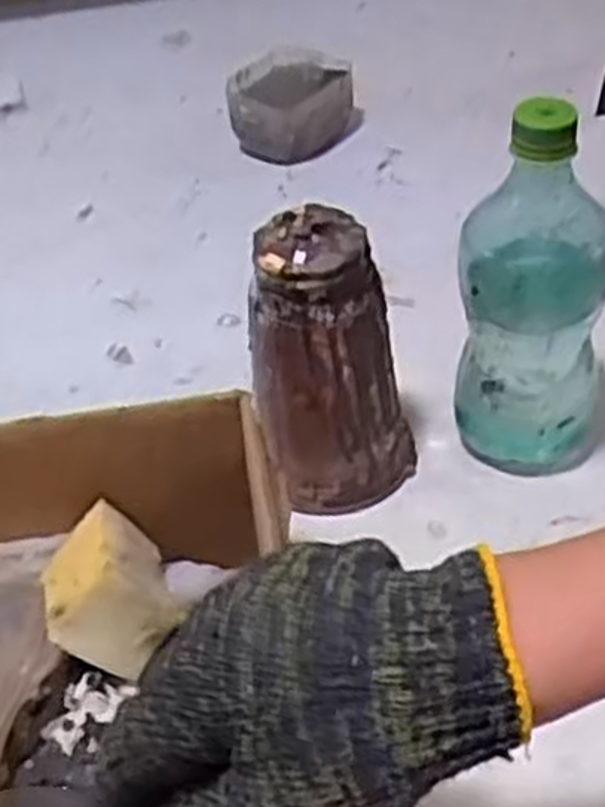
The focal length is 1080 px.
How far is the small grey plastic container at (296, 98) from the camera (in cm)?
87.7
